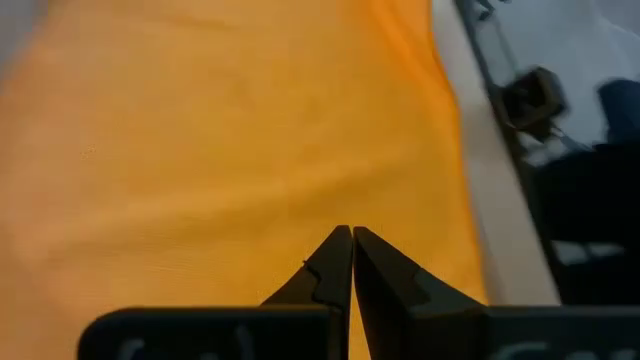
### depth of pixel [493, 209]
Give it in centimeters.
Estimated at 27.1 centimeters.

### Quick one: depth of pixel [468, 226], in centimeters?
Maybe 25.1 centimeters.

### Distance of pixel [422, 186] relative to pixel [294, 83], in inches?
Roughly 4.8 inches.

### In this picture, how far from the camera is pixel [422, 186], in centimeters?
I'd say 24.6 centimeters.

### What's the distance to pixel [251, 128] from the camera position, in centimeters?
I'd say 20.4 centimeters.

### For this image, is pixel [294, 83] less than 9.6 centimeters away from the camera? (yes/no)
No.

